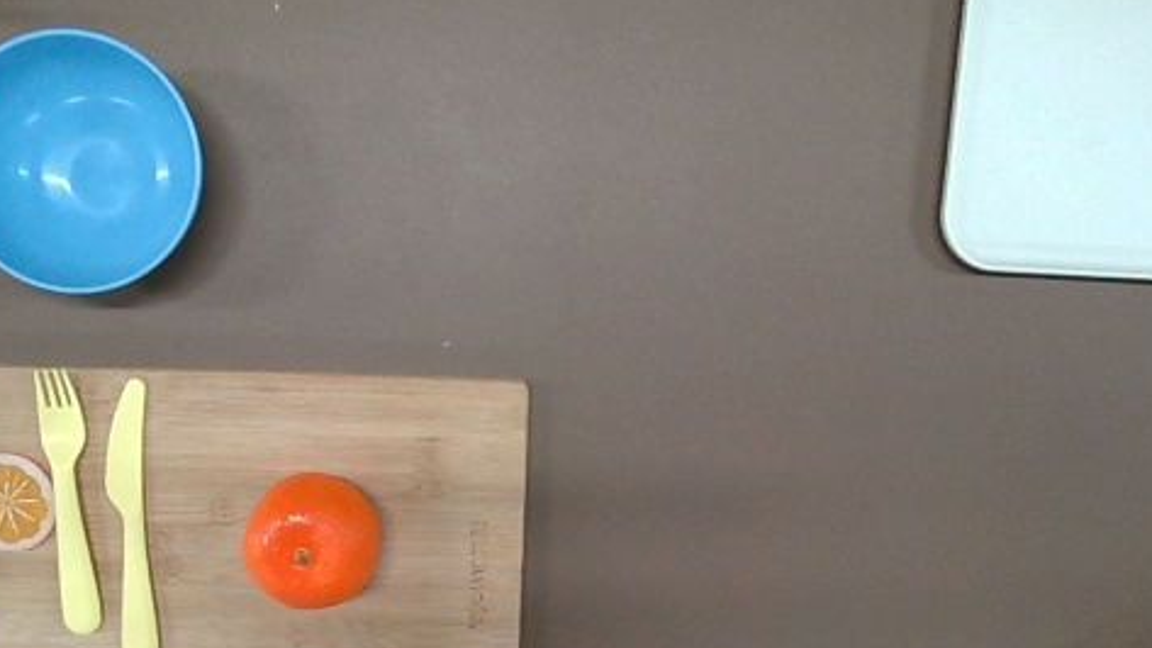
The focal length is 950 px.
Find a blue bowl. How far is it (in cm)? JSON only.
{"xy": [71, 164], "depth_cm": 52.9}
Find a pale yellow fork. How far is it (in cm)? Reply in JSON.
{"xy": [59, 415], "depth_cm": 54.2}
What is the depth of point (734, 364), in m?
0.567
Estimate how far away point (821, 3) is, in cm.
54.1
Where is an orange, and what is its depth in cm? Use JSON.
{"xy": [315, 529], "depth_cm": 50.4}
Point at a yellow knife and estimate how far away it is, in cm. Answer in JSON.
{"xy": [125, 449], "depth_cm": 54.9}
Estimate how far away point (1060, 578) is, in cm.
59.1
